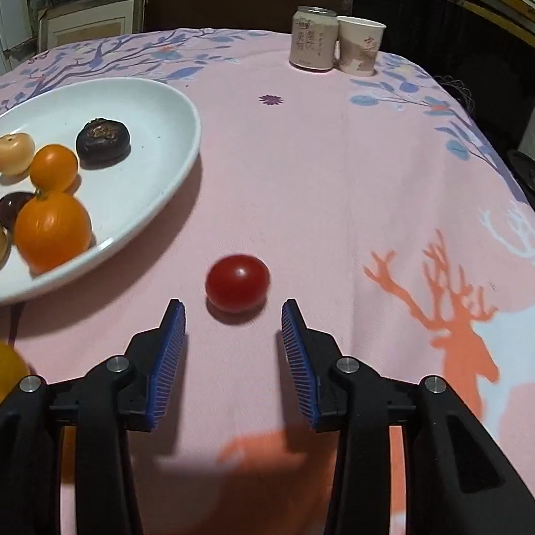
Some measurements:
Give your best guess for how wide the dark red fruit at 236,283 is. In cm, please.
roughly 2.8 centimeters
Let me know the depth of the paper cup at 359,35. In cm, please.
roughly 32.3 centimeters
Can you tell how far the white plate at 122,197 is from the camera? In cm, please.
roughly 19.0 centimeters
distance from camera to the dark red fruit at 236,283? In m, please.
roughly 0.126 meters
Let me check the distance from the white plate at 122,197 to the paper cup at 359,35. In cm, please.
roughly 37.0 centimeters
